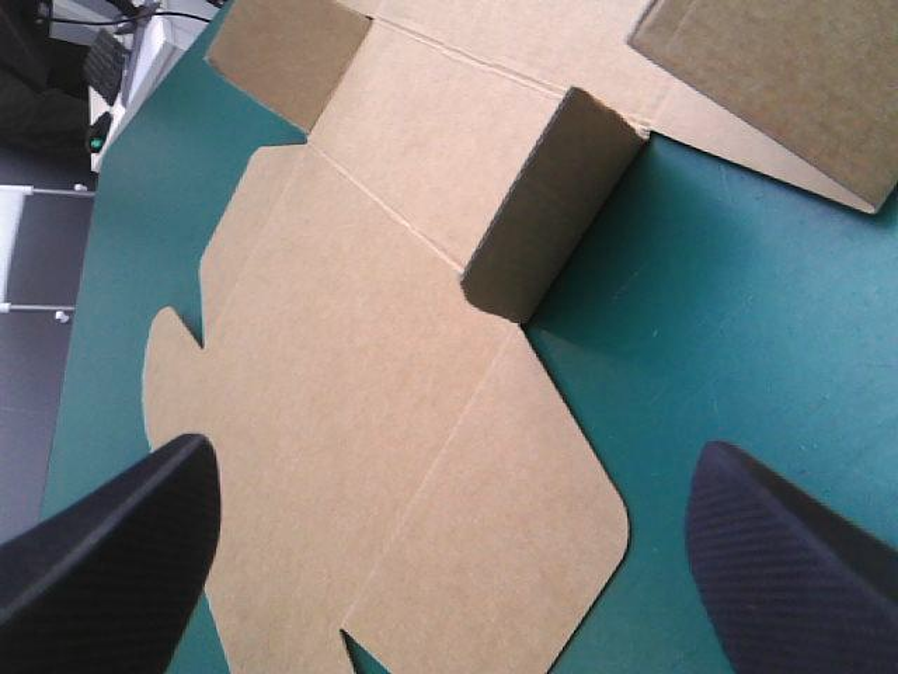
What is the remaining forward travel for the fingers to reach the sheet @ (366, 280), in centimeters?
29.7 centimetres
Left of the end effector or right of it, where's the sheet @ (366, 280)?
left
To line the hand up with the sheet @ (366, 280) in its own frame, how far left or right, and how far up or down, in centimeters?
5.2 centimetres to the left; 6.2 centimetres down
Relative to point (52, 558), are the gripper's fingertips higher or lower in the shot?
higher
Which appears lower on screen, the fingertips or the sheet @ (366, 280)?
the fingertips
